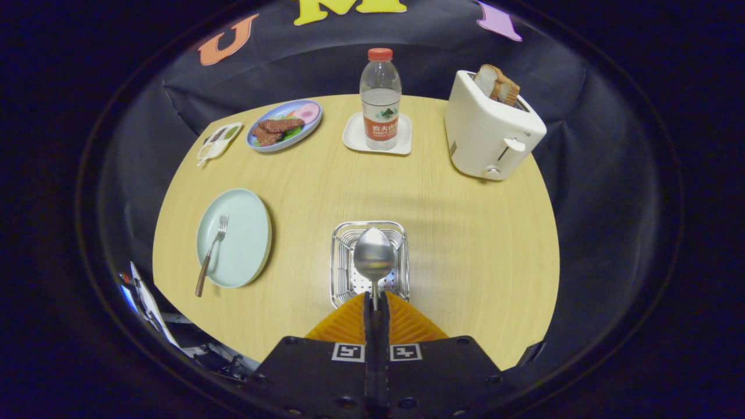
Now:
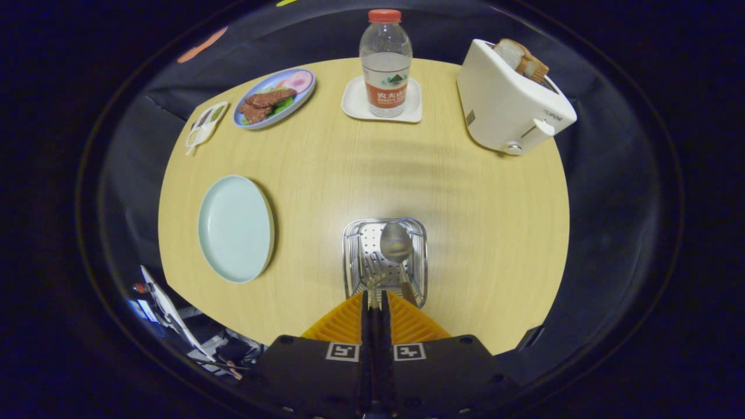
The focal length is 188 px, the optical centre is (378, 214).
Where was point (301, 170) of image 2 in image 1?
[303, 192]
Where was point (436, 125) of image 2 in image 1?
[424, 158]
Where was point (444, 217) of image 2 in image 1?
[430, 237]
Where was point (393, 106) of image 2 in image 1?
[386, 139]
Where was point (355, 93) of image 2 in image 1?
[355, 127]
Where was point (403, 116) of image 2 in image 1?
[394, 149]
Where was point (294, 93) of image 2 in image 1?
[303, 123]
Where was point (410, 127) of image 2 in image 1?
[401, 159]
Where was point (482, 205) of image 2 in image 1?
[465, 226]
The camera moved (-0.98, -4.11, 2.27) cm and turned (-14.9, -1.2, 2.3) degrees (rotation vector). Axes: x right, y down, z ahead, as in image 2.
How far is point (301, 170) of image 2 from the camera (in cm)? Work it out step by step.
In image 1: (303, 192)
Lens distortion: too large to triangulate
Estimated depth ~ 28.0 cm
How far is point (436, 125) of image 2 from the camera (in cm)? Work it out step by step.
In image 1: (424, 158)
Lens distortion: too large to triangulate
Estimated depth ~ 27.5 cm
